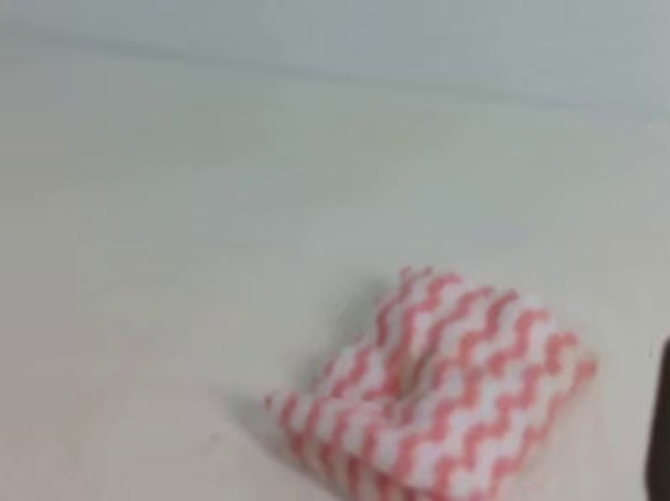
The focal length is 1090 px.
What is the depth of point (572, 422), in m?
0.419
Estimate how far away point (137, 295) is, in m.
0.498
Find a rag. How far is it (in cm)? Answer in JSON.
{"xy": [435, 412], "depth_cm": 39.8}
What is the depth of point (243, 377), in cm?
45.1
